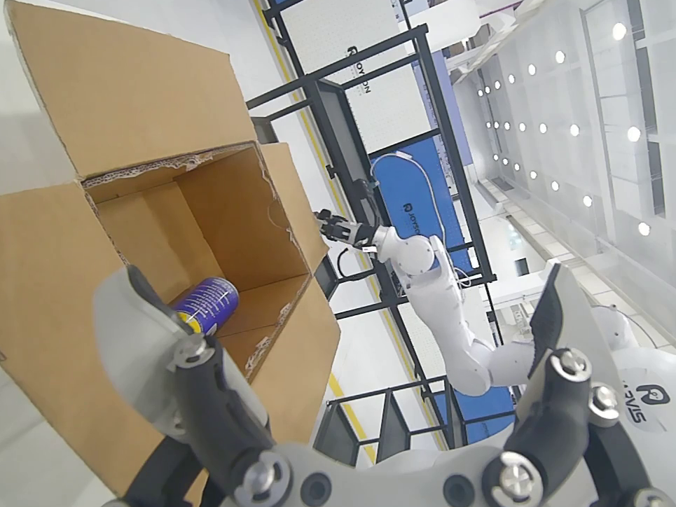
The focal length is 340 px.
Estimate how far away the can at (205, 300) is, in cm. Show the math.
Actual size ~ 6.1 cm
Endpoints: (194, 288), (225, 320)
Size in the image = sqrt((225 - 194)**2 + (320 - 288)**2) = 45 px
Depth = focal length * actual size / size in the image = 340 * 6.1 / 45 = 46.1 cm
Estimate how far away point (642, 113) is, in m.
4.24
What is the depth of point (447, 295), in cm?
68.2
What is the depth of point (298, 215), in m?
0.59
